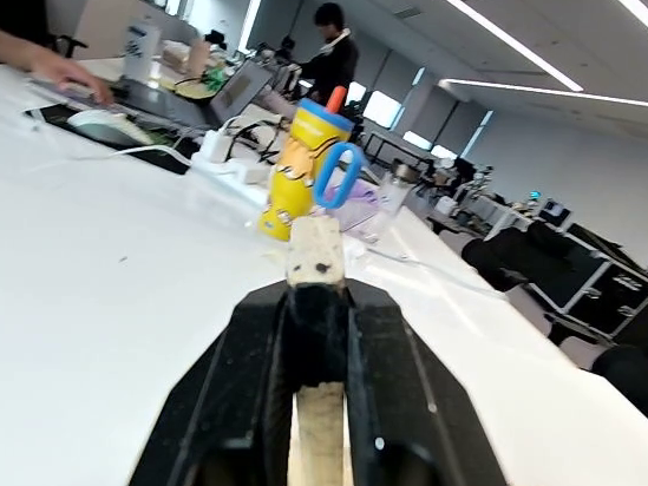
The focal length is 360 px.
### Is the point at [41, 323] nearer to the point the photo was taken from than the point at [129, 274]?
Yep

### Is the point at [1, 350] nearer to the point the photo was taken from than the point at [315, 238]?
Nope

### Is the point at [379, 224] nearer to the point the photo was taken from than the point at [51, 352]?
Nope

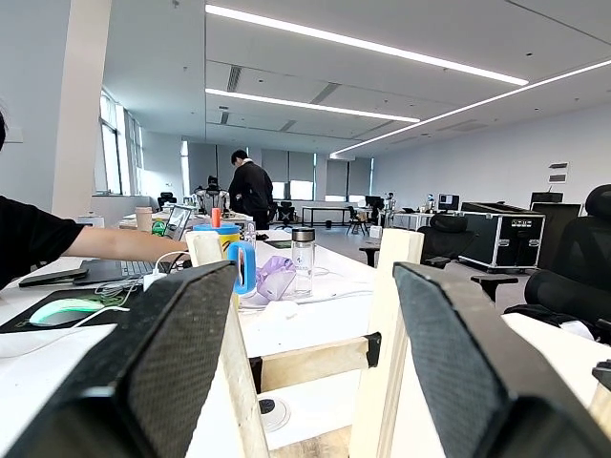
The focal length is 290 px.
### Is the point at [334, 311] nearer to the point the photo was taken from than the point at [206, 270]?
Nope

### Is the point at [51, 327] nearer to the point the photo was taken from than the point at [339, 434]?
Nope

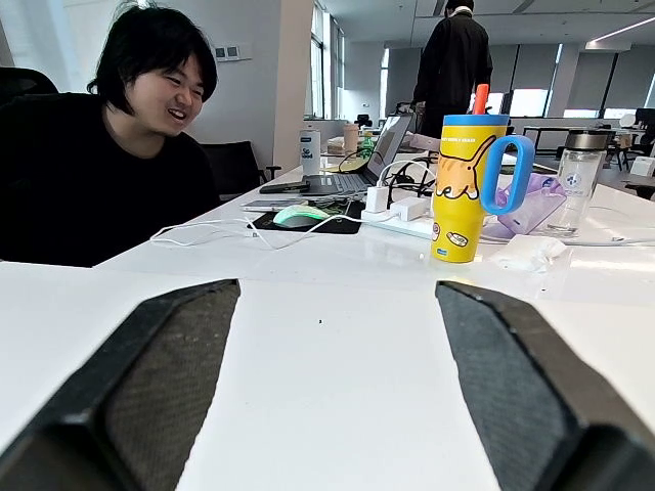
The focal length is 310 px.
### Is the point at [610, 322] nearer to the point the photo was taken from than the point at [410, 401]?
Nope

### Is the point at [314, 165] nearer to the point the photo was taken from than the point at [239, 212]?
Nope

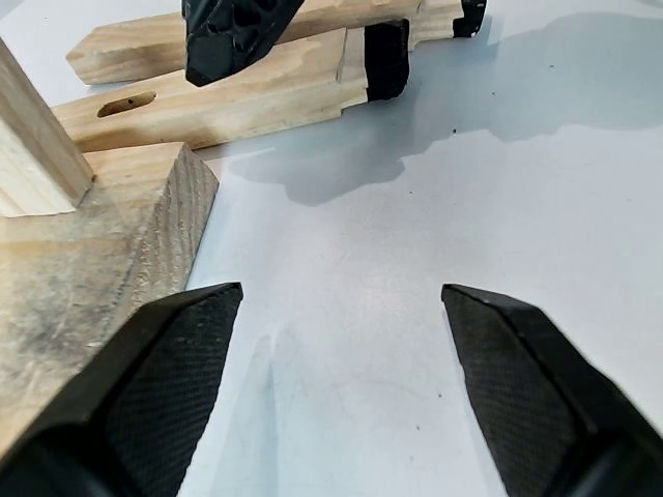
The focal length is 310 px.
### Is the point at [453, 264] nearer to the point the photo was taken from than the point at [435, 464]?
Nope

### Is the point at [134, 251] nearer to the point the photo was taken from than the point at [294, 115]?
Yep

